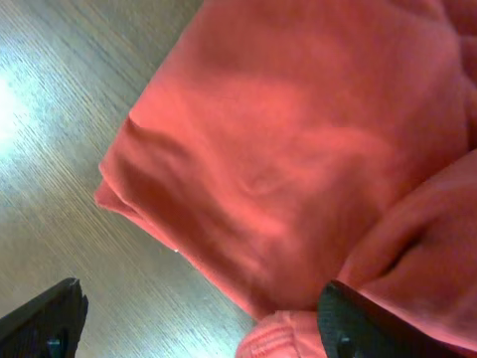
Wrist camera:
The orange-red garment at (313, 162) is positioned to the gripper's right.
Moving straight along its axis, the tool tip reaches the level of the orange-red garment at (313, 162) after 8.3 cm.
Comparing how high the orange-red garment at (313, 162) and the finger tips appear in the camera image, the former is higher.
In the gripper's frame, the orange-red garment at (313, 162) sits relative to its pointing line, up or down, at 0.9 cm up.
